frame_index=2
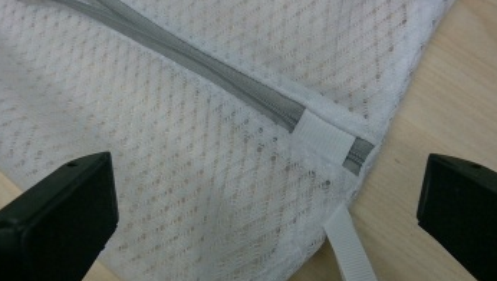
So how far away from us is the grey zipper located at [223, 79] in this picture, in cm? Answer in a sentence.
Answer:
In this image, the depth of the grey zipper located at [223, 79] is roughly 14.3 cm.
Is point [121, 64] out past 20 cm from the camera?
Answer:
Nope.
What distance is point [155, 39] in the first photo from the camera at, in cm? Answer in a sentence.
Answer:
Looking through the camera, point [155, 39] in the first photo is about 15.0 cm away.
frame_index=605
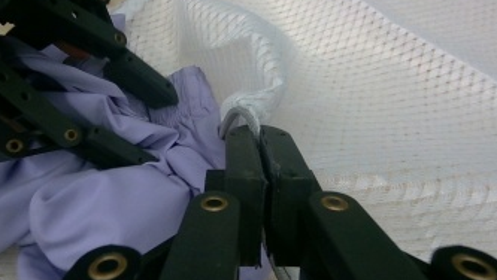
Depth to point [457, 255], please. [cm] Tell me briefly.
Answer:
Point [457, 255] lies at roughly 6.0 cm from the camera.
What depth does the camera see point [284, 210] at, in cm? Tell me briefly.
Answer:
Point [284, 210] lies at roughly 7.8 cm from the camera.
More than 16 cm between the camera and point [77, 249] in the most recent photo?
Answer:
Nope.
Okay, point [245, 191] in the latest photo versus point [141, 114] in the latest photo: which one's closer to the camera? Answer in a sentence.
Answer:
Of point [245, 191] in the latest photo and point [141, 114] in the latest photo, nearest the camera position is point [245, 191] in the latest photo.
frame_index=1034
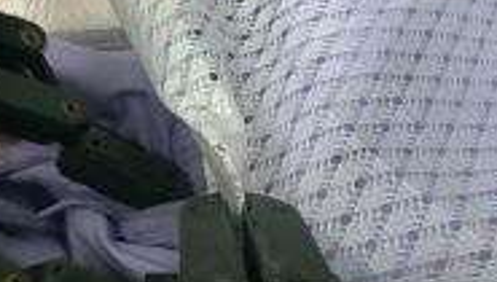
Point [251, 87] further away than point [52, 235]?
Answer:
Nope.
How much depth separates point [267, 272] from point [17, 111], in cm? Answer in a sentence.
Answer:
The additional distance from the camera to point [17, 111], beyond point [267, 272], is 7.4 cm.
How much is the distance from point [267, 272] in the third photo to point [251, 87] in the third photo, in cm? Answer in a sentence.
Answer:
A straight line from point [267, 272] in the third photo to point [251, 87] in the third photo would be 8.5 cm long.
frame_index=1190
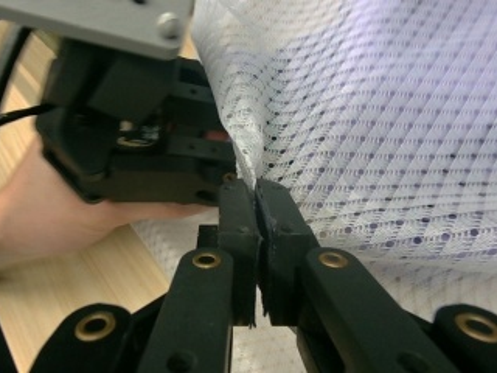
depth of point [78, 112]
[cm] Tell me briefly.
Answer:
The camera sees point [78, 112] at a depth of 11.5 cm.
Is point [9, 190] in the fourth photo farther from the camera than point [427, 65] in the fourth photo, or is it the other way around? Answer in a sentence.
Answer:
Of the pair point [9, 190] in the fourth photo and point [427, 65] in the fourth photo, the one farther out is point [427, 65] in the fourth photo.
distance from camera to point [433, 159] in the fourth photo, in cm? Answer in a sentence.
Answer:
The photo places point [433, 159] in the fourth photo at a depth of 18.9 cm.
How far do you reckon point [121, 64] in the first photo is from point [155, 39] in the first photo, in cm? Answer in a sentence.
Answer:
The real-world distance between point [121, 64] in the first photo and point [155, 39] in the first photo is approximately 2.1 cm.
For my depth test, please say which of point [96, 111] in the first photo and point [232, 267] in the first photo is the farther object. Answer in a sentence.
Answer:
Of point [96, 111] in the first photo and point [232, 267] in the first photo, the one with the larger depth is point [96, 111] in the first photo.
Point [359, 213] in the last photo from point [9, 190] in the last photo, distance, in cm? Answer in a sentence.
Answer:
Going straight from point [359, 213] in the last photo to point [9, 190] in the last photo covers 18.0 cm.
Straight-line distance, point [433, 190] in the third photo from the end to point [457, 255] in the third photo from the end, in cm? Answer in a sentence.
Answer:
Going straight from point [433, 190] in the third photo from the end to point [457, 255] in the third photo from the end covers 14.8 cm.
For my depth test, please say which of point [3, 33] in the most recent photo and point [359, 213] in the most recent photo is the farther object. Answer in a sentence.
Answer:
From the camera's viewpoint, the farther of point [3, 33] in the most recent photo and point [359, 213] in the most recent photo is point [3, 33] in the most recent photo.
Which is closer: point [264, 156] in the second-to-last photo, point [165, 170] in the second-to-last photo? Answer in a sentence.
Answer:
Of the two, point [264, 156] in the second-to-last photo and point [165, 170] in the second-to-last photo, the one nearest the camera is point [264, 156] in the second-to-last photo.
